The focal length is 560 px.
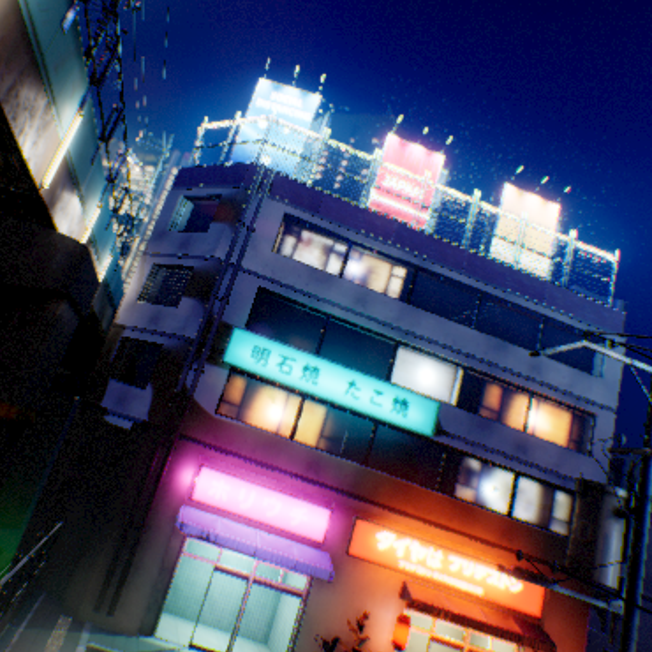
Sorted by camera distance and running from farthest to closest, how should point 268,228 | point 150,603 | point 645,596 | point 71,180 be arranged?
1. point 645,596
2. point 268,228
3. point 150,603
4. point 71,180

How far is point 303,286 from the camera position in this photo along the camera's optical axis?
2016cm

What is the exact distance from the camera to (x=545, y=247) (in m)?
25.8

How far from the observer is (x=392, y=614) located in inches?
763

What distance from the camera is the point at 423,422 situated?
20510 millimetres

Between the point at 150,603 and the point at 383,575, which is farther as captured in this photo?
the point at 383,575

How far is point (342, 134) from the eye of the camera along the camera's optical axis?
255 ft

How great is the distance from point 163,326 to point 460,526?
12246 mm

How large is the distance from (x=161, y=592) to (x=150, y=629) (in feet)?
3.37

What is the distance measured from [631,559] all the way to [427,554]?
980cm

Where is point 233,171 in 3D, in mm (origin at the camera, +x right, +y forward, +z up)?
(-3551, 20691, 5879)

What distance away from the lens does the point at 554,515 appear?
22169 mm

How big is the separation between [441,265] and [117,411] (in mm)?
12983

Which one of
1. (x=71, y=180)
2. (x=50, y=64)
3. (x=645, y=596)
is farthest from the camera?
(x=645, y=596)

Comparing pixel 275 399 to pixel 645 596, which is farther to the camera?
pixel 645 596

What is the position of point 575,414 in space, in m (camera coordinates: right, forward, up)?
(9.43, 23.23, -3.30)

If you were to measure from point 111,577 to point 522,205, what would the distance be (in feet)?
71.5

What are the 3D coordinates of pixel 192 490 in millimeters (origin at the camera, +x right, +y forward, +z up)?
(-4294, 17921, -5162)

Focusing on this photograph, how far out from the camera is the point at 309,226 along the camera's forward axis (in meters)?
21.1

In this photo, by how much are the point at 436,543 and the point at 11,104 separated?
1811cm

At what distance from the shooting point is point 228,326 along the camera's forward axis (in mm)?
19081

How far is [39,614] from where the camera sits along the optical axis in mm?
15454

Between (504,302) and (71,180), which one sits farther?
(504,302)
